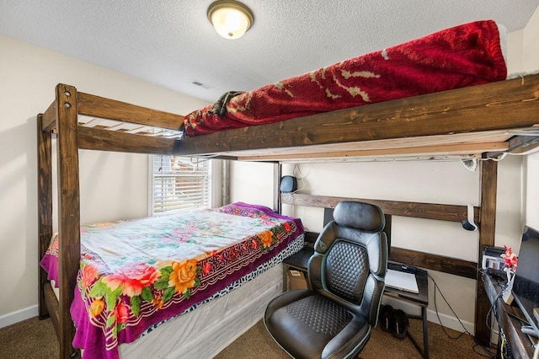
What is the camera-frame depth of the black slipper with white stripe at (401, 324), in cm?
197.9
